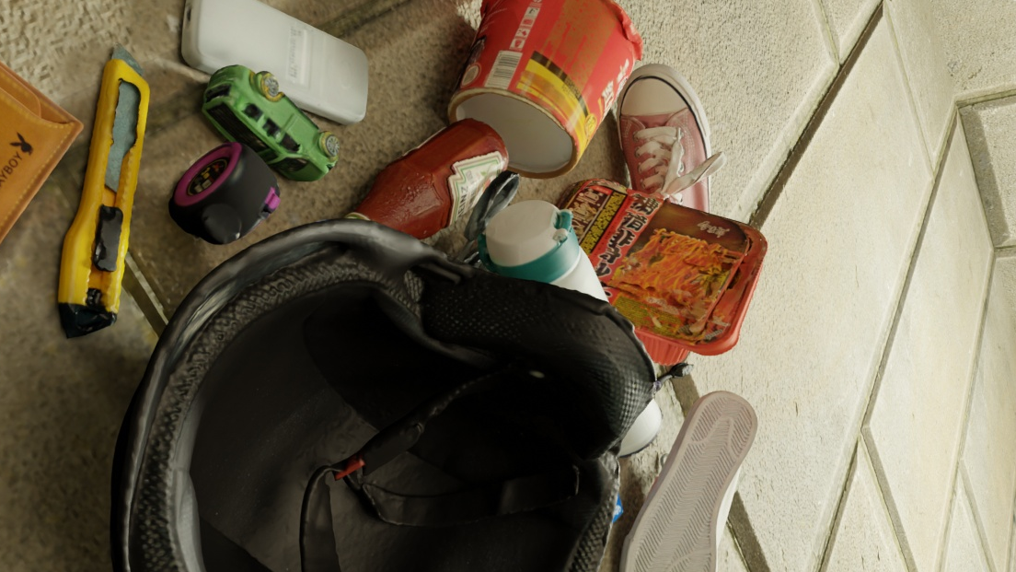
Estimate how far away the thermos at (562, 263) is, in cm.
64.0
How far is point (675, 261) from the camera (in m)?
0.694
